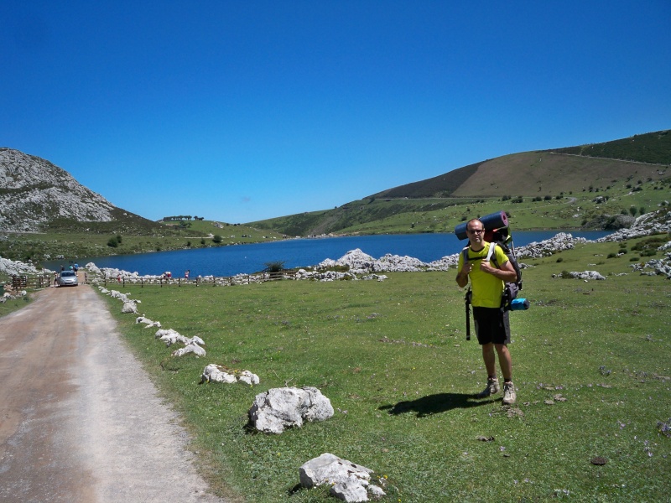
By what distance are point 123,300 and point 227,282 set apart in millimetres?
22783

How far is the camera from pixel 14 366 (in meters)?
16.4

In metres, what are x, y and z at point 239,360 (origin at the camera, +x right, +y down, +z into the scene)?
(-3.76, 4.29, 16.42)

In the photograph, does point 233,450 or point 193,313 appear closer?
point 233,450

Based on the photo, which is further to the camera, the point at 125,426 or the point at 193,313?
the point at 193,313

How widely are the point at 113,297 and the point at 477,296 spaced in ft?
135

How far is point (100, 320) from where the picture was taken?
27906 millimetres

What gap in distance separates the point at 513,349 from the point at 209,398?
1050 cm

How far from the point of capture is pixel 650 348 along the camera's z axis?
46.0 ft

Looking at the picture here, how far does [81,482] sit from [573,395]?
10479 millimetres

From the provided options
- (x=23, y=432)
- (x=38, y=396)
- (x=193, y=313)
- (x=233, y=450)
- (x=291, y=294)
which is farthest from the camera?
(x=291, y=294)

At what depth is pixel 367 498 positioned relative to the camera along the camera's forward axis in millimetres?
6137

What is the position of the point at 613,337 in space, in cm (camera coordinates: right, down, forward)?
(1044, 323, 1573)

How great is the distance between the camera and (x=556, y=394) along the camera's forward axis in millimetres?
10008

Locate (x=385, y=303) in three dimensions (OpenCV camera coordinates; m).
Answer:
(3.70, 3.83, 31.08)

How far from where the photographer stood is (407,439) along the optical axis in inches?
330

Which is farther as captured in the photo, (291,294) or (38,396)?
(291,294)

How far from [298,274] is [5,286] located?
120 feet

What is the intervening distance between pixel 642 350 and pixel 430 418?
9.27 metres

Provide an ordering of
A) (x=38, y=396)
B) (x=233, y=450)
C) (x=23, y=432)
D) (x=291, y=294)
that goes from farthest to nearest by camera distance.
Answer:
(x=291, y=294), (x=38, y=396), (x=23, y=432), (x=233, y=450)

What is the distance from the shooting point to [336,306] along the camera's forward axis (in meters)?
30.9

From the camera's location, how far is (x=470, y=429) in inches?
335

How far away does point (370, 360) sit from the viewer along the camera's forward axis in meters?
15.0
